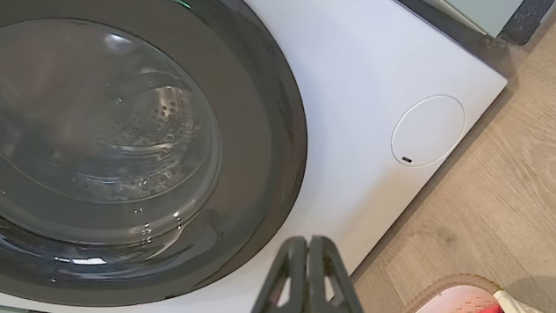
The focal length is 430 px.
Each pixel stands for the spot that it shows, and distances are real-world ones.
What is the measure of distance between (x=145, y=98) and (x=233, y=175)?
137mm

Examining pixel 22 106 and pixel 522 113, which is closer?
pixel 22 106

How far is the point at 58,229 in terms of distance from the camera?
0.570 meters

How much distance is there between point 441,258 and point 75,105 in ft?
1.692

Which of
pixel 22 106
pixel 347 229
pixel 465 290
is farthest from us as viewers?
pixel 347 229

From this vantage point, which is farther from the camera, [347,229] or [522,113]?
[347,229]

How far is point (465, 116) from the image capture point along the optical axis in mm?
591

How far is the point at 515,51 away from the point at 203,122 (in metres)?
0.455

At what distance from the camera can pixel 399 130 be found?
1.897ft

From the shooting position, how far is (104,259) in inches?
23.30

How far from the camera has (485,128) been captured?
61.6cm

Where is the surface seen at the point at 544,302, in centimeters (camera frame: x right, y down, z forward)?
(30.1, 16.6, 46.4)

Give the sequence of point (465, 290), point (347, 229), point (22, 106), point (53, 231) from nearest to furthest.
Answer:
1. point (465, 290)
2. point (22, 106)
3. point (53, 231)
4. point (347, 229)

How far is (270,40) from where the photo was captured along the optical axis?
442 mm

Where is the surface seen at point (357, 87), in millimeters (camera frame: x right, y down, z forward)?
(96, -84, 530)

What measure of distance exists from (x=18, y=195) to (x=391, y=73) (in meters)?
0.479

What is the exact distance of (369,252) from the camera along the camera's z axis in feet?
2.439

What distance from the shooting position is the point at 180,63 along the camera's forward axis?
1.517 feet

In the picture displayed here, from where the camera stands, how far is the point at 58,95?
1.597 ft

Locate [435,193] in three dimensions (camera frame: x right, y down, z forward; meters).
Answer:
(0.242, 0.058, 0.656)

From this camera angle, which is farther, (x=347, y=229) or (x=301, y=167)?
(x=347, y=229)

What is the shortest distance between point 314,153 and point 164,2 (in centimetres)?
25.9

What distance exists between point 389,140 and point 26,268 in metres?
0.503
